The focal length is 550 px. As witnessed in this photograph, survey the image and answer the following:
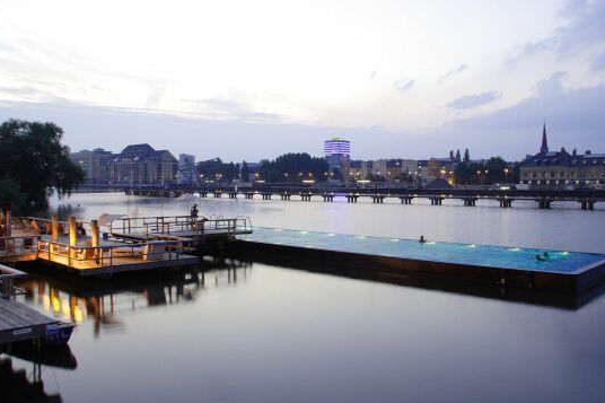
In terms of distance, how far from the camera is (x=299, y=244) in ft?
107

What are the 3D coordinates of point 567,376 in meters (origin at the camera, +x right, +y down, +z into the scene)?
(6.56, 4.33, 13.64)

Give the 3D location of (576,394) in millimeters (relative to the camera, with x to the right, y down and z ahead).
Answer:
(6231, 4391, 12535)

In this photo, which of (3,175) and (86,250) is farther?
(3,175)

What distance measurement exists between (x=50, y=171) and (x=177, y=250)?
56.4 meters

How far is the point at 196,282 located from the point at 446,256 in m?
12.2

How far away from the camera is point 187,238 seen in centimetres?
2945

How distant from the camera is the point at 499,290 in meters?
22.6

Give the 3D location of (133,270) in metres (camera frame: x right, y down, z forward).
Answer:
(-7.43, 3.03, 24.08)

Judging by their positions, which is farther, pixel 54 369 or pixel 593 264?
pixel 593 264

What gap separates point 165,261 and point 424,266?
1184 cm

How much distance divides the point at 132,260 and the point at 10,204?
38.5 m

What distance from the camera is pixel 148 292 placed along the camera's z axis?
73.6ft

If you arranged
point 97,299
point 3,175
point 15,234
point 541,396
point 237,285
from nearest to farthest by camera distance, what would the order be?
point 541,396 → point 97,299 → point 237,285 → point 15,234 → point 3,175

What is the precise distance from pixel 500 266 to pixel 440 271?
8.61 feet

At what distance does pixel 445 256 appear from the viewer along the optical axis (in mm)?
27262

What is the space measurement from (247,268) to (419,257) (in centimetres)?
922

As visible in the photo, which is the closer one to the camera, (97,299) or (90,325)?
(90,325)

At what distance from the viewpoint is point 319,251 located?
29.8 meters

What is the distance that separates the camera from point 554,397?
12347 millimetres

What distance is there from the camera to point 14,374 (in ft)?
42.2

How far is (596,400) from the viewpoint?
1224 cm

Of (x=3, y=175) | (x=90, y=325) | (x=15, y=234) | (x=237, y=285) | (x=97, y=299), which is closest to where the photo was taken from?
(x=90, y=325)
